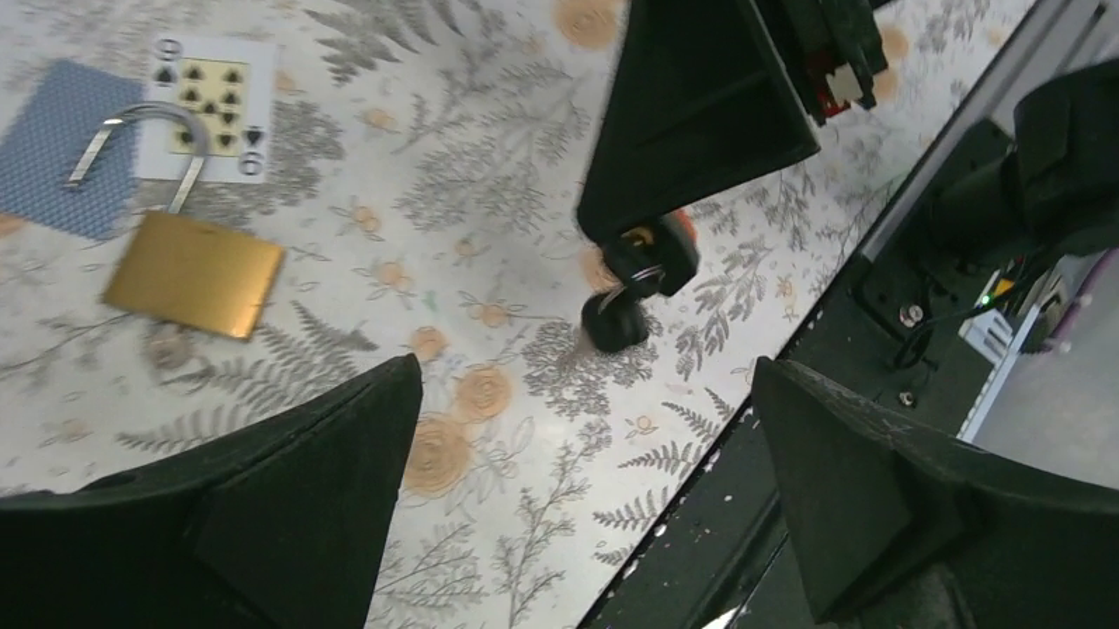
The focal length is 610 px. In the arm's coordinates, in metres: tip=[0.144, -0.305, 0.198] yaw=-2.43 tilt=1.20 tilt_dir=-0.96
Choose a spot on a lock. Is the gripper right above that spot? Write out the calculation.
Lock: at (195, 271)
Where the gripper would land: (506, 437)
Gap right in the picture ≈ -0.154 m
Gap up in the picture ≈ 0.072 m
Picture right, in the arm's axes = (cos(yaw), sin(yaw)) = (cos(-2.43), sin(-2.43)) = (-0.757, -0.653)
Picture up, in the arm's axes = (-sin(yaw), cos(yaw)) = (0.653, -0.757)
Move = gap right × picture right + gap up × picture up = -0.154 × (-0.757, -0.653) + 0.072 × (0.653, -0.757) = (0.164, 0.046) m
Target = tip + move = (0.144, -0.305) + (0.164, 0.046) = (0.308, -0.259) m
Length of the move = √(0.164² + 0.046²) = 0.170 m
Lined up (within 0.02 m)? 0.170 ≥ 0.02, so no
